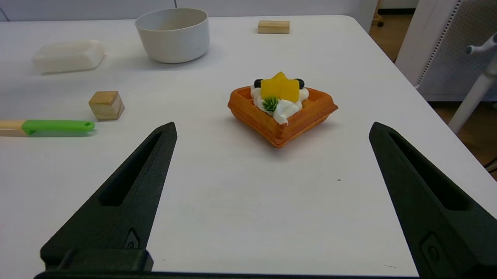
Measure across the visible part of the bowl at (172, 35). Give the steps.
Real size: about 12.5 cm
Edge pixels: (141, 41), (209, 30)
Apparent size = sqrt((209 - 141)^2 + (41 - 30)^2) = 69 px
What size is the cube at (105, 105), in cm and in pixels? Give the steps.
Real size: about 4.2 cm
Edge pixels: (105, 91), (107, 120)
Apparent size = sqrt((107 - 105)^2 + (120 - 91)^2) = 29 px
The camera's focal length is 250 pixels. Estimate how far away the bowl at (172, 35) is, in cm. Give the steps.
Distance from the camera = focal length * real size / apparent size = 250 * 12.5 / 69 = 45.3 cm
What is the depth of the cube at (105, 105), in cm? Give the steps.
Distance from the camera = focal length * real size / apparent size = 250 * 4.2 / 29 = 36.2 cm
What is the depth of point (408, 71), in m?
1.432
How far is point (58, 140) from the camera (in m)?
0.339
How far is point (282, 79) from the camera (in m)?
0.313
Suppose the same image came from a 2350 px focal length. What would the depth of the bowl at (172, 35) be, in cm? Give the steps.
Distance from the camera = focal length * real size / apparent size = 2350 * 12.5 / 69 = 425.7 cm
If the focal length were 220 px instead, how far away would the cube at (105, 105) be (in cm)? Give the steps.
Distance from the camera = focal length * real size / apparent size = 220 * 4.2 / 29 = 31.9 cm
